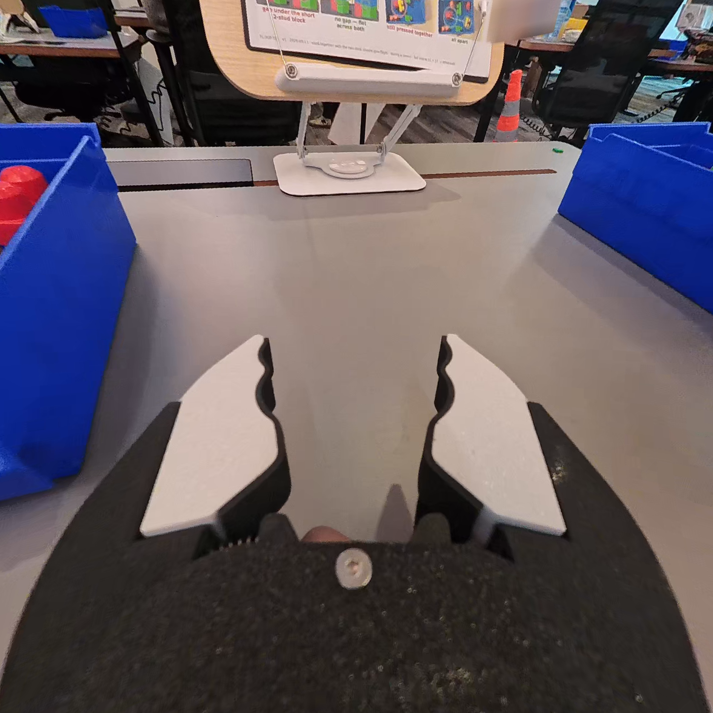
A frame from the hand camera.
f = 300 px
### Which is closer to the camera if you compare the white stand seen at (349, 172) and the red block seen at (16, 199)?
The red block.

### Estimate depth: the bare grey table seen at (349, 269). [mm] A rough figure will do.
323 mm.

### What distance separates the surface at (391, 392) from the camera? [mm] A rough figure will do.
225 mm.

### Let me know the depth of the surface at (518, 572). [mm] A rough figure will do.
48 mm.

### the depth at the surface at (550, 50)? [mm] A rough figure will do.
1935 mm.

